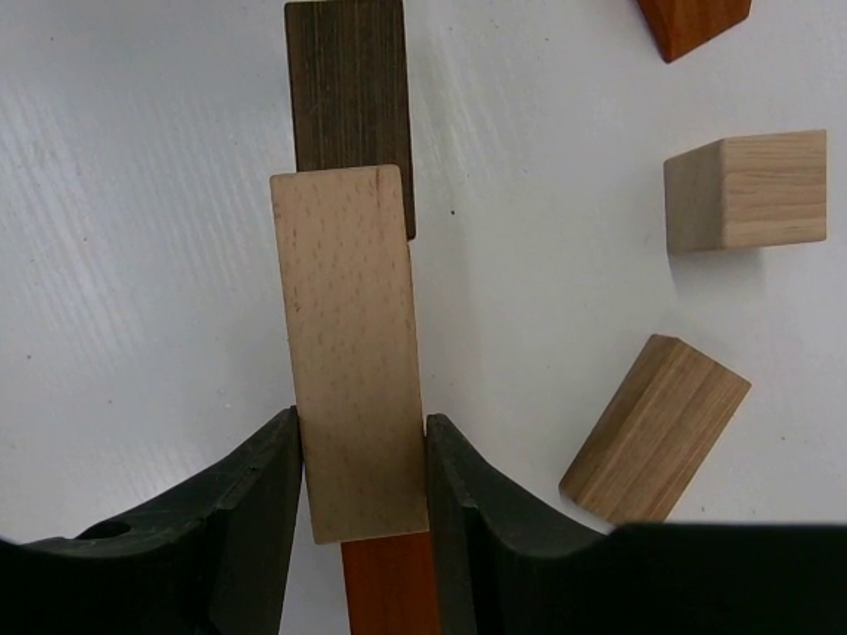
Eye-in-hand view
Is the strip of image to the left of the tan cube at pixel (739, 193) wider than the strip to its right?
yes
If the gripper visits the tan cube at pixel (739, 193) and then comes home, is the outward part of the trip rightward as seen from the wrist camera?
yes
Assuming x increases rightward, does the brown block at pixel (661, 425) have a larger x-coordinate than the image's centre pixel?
yes
